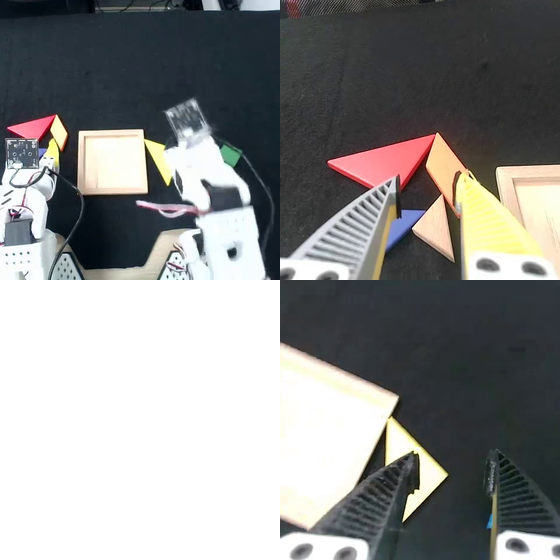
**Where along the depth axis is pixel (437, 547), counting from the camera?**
0.213 m

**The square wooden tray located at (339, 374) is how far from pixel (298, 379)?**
0.032 m

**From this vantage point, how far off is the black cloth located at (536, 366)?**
0.267 m

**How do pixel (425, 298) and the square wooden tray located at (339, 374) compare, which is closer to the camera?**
The square wooden tray located at (339, 374)

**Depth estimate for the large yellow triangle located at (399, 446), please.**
0.228 m

